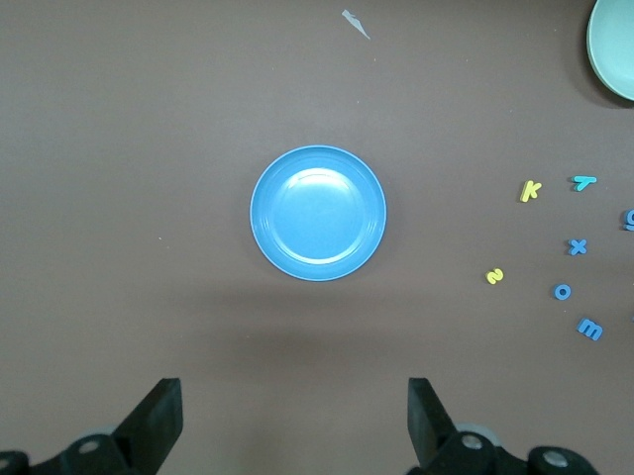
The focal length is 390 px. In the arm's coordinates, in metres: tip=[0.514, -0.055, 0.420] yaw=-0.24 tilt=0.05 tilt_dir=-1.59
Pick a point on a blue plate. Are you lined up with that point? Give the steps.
Blue plate: at (318, 200)
Going straight down, the gripper lands at: (310, 244)
Gap right in the image: about 0.014 m
Gap up in the image: about 0.065 m
Image right, in the arm's axes = (cos(yaw), sin(yaw)) = (cos(-0.24), sin(-0.24)) = (0.971, -0.238)
Image up, in the arm's axes = (-sin(yaw), cos(yaw)) = (0.238, 0.971)
Move = gap right * image right + gap up * image up = 0.014 * (0.971, -0.238) + 0.065 * (0.238, 0.971) = (0.029, 0.060) m
New position = tip + move = (0.514, -0.055) + (0.029, 0.060) = (0.543, 0.005) m
Length of the move = sqrt(0.029^2 + 0.060^2) = 0.067 m
Lined up (within 0.02 m)? 0.067 >= 0.02, so no
